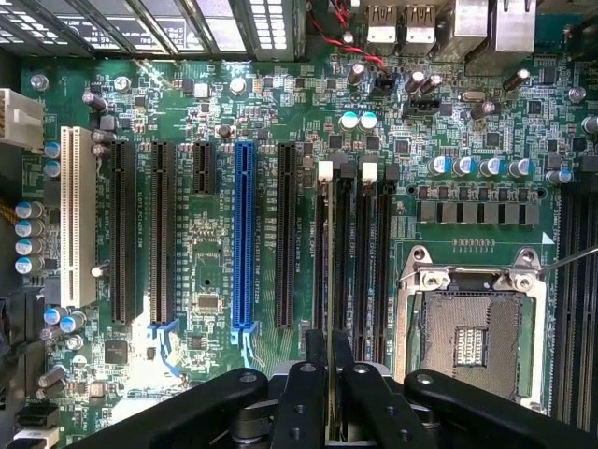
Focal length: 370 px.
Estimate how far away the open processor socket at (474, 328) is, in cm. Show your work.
Real size: about 7.7 cm
Edges: (396, 327), (543, 330)
Apparent size = sqrt((543 - 396)^2 + (330 - 327)^2) = 147 px
Distance from the camera = focal length * real size / apparent size = 370 * 7.7 / 147 = 19.4 cm
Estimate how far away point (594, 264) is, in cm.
18.3
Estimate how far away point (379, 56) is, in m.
0.183
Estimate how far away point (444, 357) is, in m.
0.188
